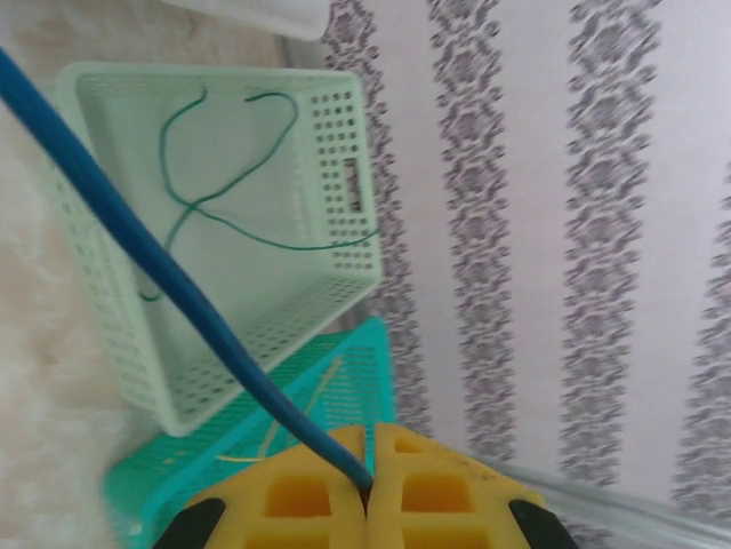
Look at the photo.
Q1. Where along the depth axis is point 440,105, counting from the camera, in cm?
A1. Maybe 49.3cm.

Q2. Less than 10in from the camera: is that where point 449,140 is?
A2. nope

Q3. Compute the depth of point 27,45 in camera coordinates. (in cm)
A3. Roughly 29.7cm.

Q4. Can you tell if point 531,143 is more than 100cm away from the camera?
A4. nope

